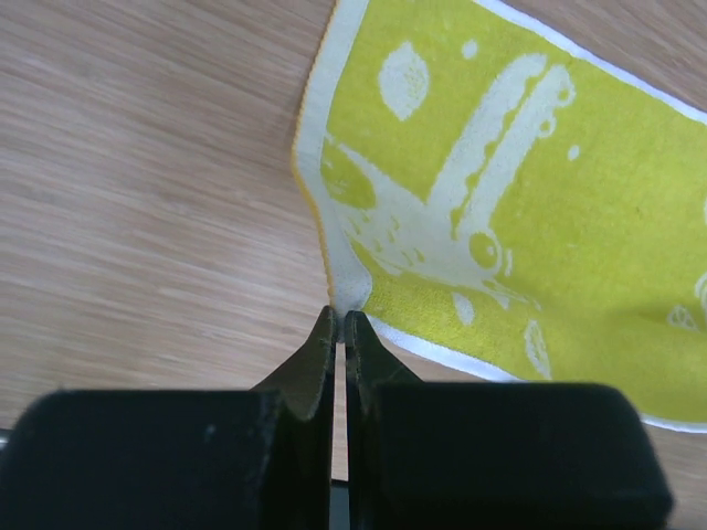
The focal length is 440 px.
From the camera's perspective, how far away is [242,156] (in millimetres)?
239

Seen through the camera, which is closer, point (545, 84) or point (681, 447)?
point (545, 84)

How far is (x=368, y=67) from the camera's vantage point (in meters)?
0.235

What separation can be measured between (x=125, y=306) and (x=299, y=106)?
15.4 centimetres

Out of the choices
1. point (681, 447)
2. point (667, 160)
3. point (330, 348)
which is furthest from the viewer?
point (681, 447)

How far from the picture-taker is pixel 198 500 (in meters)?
0.029

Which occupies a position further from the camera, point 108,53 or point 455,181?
point 455,181

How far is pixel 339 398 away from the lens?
0.276 feet

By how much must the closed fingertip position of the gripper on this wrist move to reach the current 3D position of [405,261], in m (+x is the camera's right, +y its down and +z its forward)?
(0.033, -0.022, 0.101)

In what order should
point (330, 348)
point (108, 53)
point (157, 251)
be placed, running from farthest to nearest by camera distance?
point (157, 251) > point (108, 53) > point (330, 348)

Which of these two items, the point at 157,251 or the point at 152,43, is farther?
the point at 157,251

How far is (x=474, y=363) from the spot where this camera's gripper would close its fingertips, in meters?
0.064

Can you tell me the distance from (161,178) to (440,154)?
15.9 cm

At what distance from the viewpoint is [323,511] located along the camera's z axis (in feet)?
0.241

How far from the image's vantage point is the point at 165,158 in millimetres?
231

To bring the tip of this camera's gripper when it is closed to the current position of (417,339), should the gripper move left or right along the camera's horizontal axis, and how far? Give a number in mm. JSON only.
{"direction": "right", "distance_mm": 27}

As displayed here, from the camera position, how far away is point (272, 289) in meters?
0.270

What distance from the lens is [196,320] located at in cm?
26.7

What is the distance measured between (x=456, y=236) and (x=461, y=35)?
116 millimetres

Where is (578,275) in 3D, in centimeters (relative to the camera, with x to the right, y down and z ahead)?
(16.1, 0.6, 31.1)

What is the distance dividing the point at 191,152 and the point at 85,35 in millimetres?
70

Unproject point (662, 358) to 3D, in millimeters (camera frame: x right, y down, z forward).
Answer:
(221, 65, 308)

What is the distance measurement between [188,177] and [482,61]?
0.586ft

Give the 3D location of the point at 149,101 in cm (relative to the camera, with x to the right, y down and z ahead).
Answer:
(-10.5, -8.5, 22.0)

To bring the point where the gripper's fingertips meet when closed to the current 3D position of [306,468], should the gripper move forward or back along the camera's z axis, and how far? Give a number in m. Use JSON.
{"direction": "back", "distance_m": 0.094}

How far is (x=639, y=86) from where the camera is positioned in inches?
10.72

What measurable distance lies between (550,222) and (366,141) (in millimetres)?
139
